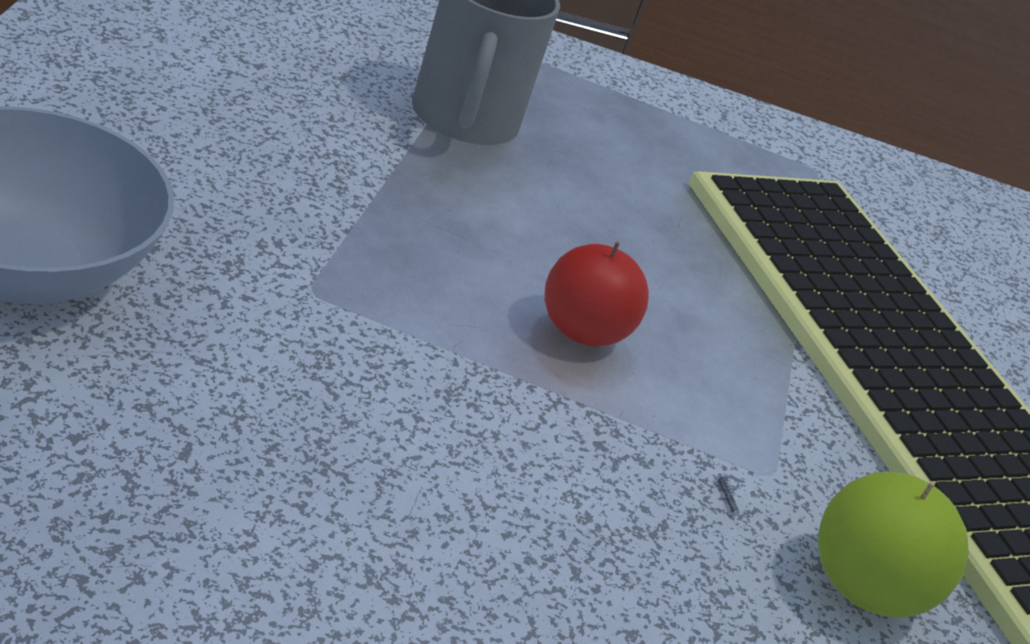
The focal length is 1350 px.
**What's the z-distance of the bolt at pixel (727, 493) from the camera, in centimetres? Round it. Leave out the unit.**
73

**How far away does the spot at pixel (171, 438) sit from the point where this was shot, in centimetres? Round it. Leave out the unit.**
65

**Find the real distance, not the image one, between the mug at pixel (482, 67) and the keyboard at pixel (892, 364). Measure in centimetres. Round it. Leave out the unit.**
32

